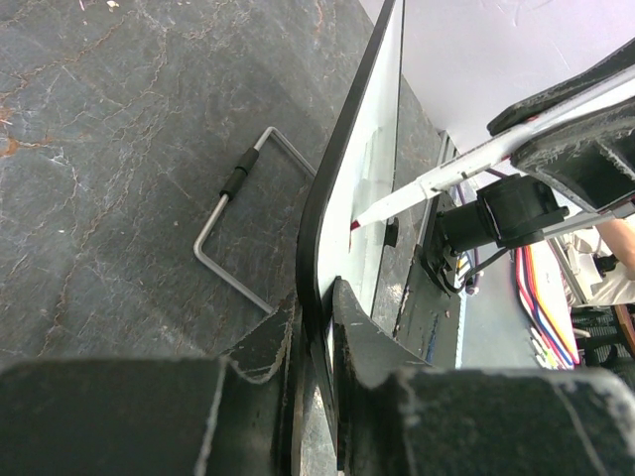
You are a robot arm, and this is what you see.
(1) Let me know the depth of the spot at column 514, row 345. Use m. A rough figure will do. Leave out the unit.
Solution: 0.66
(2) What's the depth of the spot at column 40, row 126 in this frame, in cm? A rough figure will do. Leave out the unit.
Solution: 20
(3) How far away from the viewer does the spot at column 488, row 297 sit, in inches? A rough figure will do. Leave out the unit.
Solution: 25
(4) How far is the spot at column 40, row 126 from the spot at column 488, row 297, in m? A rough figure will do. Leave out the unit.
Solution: 0.63
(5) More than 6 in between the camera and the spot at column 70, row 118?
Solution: Yep
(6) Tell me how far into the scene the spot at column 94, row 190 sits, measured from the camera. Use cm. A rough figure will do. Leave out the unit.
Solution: 21
